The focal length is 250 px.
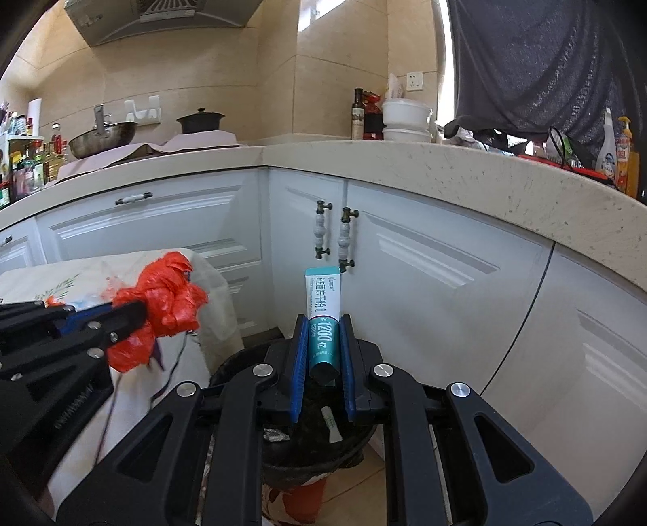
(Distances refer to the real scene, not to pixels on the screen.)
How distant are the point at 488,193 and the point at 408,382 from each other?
20.3 cm

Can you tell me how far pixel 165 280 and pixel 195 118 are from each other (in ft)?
2.94

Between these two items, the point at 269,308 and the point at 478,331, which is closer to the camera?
the point at 478,331

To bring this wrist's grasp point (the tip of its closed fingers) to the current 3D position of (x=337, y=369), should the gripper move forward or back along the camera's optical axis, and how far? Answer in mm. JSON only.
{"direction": "back", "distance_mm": 32}

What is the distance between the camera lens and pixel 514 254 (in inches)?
7.98

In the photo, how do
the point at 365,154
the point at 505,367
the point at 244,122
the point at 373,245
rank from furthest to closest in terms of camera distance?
the point at 244,122 → the point at 373,245 → the point at 365,154 → the point at 505,367

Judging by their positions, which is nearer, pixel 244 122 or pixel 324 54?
pixel 324 54

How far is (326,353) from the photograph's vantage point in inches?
3.91

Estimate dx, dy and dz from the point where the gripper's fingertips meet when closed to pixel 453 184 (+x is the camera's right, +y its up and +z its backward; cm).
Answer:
(13.0, 11.4, -9.2)

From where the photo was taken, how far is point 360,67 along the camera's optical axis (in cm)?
78.5

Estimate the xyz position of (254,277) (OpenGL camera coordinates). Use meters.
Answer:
(-0.245, -0.059, -0.853)

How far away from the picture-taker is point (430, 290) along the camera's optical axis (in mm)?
313

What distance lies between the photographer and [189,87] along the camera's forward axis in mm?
857

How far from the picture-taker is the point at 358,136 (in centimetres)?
80.0

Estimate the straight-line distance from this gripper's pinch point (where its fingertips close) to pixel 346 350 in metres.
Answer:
0.04

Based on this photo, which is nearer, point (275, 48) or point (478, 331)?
point (478, 331)

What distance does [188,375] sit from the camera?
0.26 meters

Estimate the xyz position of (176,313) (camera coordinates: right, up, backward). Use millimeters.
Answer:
(-91, -33, -132)

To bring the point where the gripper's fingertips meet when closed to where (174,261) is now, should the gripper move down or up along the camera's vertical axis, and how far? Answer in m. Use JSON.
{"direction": "up", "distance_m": 0.036}

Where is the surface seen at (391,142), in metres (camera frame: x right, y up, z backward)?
(0.082, 0.146, -0.276)

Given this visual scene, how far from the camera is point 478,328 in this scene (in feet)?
0.83

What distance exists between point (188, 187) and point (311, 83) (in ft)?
1.83

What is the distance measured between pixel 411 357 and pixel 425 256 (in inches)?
6.58

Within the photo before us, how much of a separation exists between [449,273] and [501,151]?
1.952 feet

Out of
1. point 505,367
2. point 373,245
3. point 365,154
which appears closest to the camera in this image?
point 505,367

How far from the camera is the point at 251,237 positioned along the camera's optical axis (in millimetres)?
790

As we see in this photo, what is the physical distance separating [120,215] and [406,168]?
0.72 m
